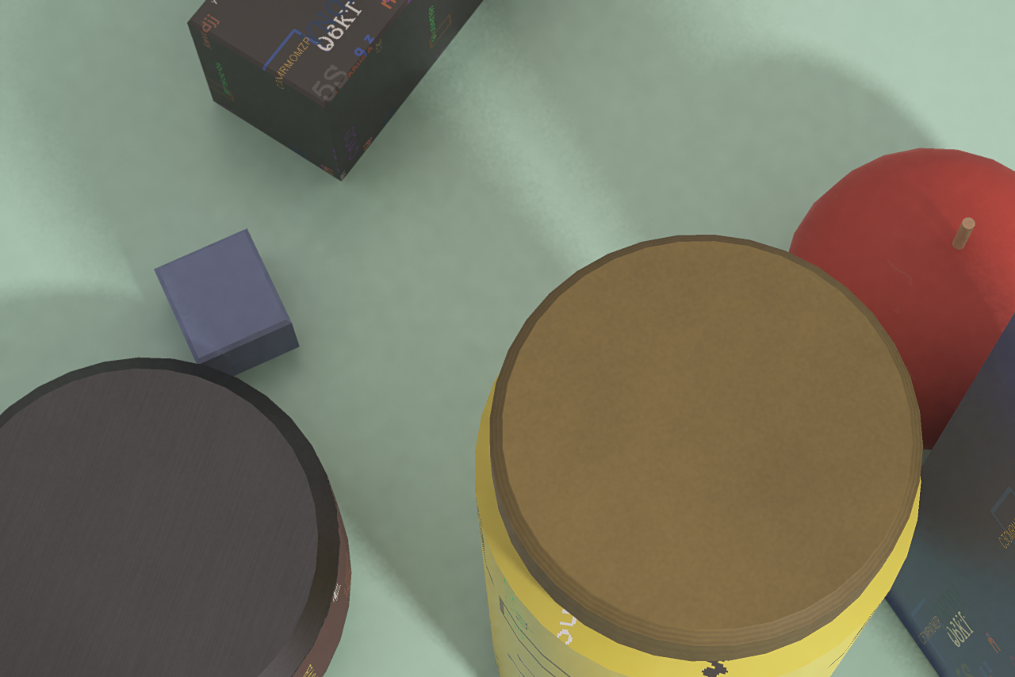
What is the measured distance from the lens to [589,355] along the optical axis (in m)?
0.305

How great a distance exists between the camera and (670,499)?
0.297 metres

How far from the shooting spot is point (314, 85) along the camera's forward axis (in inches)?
17.28

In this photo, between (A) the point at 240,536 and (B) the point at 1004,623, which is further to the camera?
(A) the point at 240,536

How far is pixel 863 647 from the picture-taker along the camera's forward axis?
1.419ft

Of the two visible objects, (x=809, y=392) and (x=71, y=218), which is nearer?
(x=809, y=392)

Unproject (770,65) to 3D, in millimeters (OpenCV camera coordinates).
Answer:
(64, -66, 483)

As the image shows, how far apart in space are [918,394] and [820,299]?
0.344 feet

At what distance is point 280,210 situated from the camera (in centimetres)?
47.2

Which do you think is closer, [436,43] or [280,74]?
[280,74]

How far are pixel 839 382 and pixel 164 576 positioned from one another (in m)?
0.163

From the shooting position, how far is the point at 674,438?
30.0 centimetres

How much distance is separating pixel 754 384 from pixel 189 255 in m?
0.184

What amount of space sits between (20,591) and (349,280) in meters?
0.108

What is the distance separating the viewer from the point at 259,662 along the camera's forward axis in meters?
0.398

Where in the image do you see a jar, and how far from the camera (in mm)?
(695, 468), 298 mm

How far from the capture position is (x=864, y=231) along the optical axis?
407 millimetres

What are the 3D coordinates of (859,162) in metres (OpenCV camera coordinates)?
(0.084, -0.042, 0.473)
